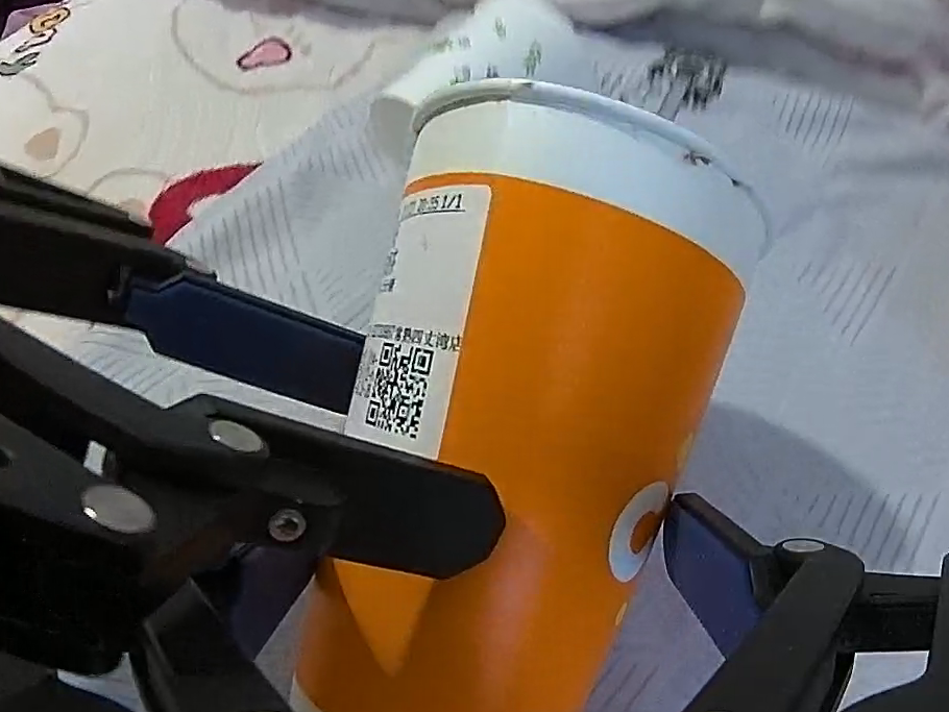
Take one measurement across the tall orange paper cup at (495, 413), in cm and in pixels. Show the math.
Actual size ≈ 5.8 cm
Endpoints: (357, 382), (685, 457)
Size in pixels = √((685 - 357)² + (457 - 382)²) = 336 px
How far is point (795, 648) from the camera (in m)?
0.07
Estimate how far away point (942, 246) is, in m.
0.28
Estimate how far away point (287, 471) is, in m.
0.10
